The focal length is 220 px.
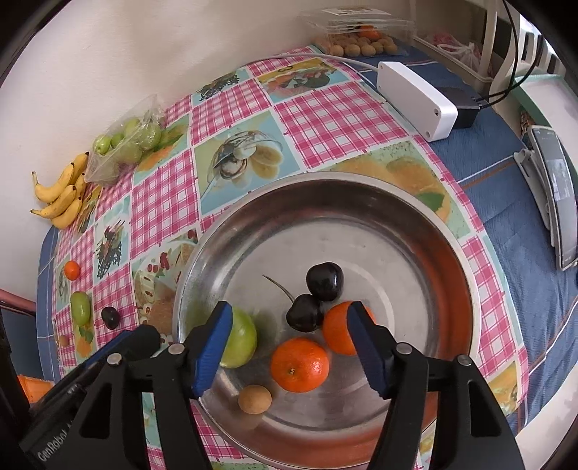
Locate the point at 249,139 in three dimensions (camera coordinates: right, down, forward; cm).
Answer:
(-4.7, -13.0, 24.0)

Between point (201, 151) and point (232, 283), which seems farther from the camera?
point (201, 151)

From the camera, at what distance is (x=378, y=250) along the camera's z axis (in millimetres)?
167

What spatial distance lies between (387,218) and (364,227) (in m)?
0.021

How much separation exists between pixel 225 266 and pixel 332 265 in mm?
92

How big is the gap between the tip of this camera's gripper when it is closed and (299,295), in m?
0.032

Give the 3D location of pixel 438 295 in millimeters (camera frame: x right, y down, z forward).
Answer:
(114, 36, 137)

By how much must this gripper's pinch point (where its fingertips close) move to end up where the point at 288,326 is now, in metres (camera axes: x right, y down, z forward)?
(-0.001, 0.026, 0.041)

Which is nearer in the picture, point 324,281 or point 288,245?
point 324,281

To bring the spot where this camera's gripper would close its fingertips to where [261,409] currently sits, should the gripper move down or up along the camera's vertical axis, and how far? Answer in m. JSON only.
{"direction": "down", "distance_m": 0.087}

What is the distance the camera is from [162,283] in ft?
0.700

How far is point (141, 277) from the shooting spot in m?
0.223

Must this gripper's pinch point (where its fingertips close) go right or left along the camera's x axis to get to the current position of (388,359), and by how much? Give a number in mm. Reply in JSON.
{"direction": "right", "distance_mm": 36}

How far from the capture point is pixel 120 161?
0.272 meters

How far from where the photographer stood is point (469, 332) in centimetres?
10.5

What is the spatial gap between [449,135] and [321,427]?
0.321 m

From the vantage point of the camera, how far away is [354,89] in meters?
0.228

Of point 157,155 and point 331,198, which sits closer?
point 331,198

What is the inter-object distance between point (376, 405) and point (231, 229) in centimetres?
18.7

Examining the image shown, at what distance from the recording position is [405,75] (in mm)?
163

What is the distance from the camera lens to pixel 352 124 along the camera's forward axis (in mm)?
212

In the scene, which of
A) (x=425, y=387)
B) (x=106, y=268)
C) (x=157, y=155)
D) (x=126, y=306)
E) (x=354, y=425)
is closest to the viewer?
(x=425, y=387)

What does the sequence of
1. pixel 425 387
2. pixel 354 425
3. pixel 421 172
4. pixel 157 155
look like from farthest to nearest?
pixel 157 155 → pixel 421 172 → pixel 354 425 → pixel 425 387

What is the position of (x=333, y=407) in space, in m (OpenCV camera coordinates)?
(0.036, 0.126, 0.140)

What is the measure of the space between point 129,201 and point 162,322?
0.664ft

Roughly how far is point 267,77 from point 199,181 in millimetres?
216

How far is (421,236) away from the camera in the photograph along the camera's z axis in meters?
0.144
